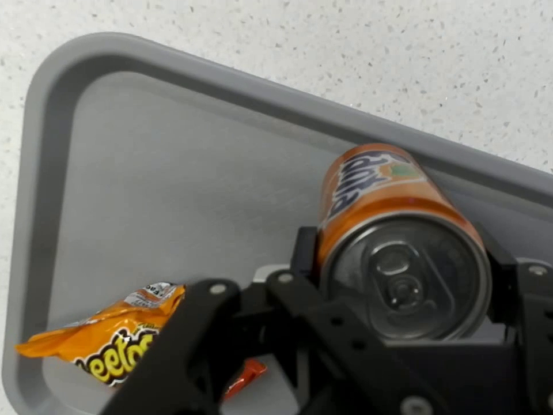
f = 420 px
Q1. From this vantage point, how far off is pixel (411, 51)?
A1. about 0.229 meters

Q2. Find the depth of pixel (313, 157).
A2. about 0.254 meters

Q3. Tell me: pixel (17, 129) or pixel (481, 36), which is nearer the camera?
A3. pixel (481, 36)

Q4. So how far away from us is pixel (54, 177) in this picture?
A4. about 0.272 meters

